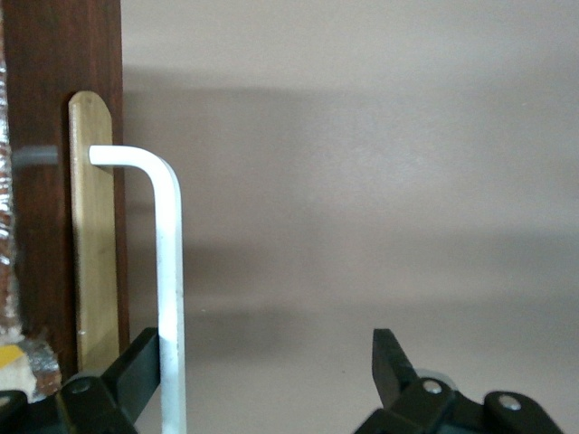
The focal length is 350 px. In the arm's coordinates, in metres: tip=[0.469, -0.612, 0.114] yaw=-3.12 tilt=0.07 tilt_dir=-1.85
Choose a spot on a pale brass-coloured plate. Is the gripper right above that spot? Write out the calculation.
Pale brass-coloured plate: at (91, 181)
Spot straight below the gripper: (277, 293)
Error right in the image ≈ -0.069 m
Error up in the image ≈ 0.080 m
Image right, in the arm's axes = (cos(yaw), sin(yaw)) = (cos(-3.12), sin(-3.12)) = (-1.000, -0.022)
Image up, in the arm's axes = (-sin(yaw), cos(yaw)) = (0.022, -1.000)
Move = error right × image right + error up × image up = -0.069 × (-1.000, -0.022) + 0.080 × (0.022, -1.000) = (0.071, -0.078) m
Target = tip + move = (0.469, -0.612) + (0.071, -0.078) = (0.540, -0.690) m
Distance to move = √(0.071² + (-0.078)²) = 0.105 m
Lined up (within 0.02 m)? 0.105 ≥ 0.02, so no
